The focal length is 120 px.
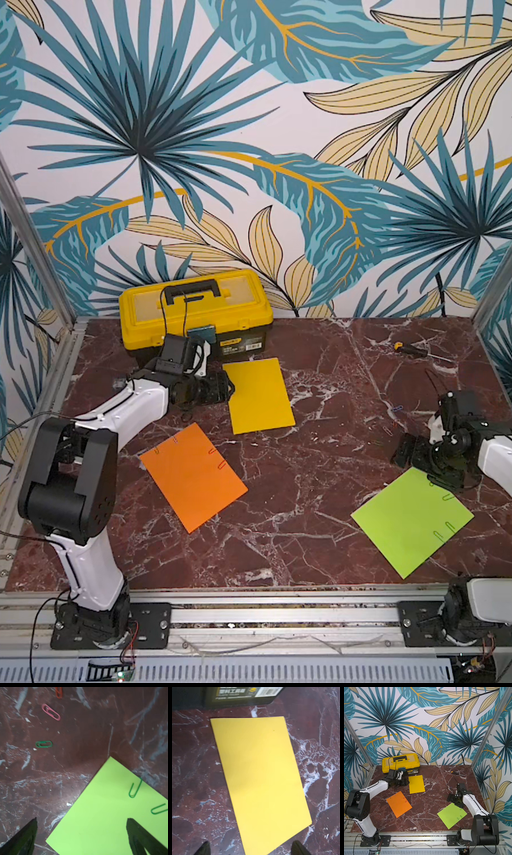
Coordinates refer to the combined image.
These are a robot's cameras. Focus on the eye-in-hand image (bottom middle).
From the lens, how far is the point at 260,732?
0.219 meters

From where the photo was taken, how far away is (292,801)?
0.231 meters

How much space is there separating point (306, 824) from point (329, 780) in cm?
12.3

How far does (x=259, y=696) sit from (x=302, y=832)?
9.35 inches

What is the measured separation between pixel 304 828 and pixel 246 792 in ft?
0.459

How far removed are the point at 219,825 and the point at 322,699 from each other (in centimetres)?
36.9

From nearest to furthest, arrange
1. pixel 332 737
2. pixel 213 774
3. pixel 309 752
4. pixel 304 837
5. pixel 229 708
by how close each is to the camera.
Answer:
1. pixel 213 774
2. pixel 229 708
3. pixel 304 837
4. pixel 309 752
5. pixel 332 737

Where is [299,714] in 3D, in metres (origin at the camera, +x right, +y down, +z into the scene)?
(0.095, -0.116, 0.277)

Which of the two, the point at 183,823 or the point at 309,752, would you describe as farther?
the point at 309,752

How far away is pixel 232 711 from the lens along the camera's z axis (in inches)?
7.83

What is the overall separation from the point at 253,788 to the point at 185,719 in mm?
133

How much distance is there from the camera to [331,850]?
265mm

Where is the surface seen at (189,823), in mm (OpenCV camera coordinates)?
(-85, 62, 146)

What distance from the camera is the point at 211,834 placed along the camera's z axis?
157 mm

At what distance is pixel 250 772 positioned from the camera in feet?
0.648

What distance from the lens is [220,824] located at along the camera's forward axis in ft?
0.538

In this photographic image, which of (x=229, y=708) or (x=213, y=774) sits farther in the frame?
(x=229, y=708)

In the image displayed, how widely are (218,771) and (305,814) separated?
18.6 centimetres

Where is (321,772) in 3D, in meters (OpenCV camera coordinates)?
(0.153, 0.004, 0.287)

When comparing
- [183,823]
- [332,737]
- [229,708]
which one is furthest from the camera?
[332,737]

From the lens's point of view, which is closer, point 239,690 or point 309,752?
point 239,690

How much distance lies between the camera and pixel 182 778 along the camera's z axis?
0.494 feet

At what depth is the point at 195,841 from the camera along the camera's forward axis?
0.481 feet
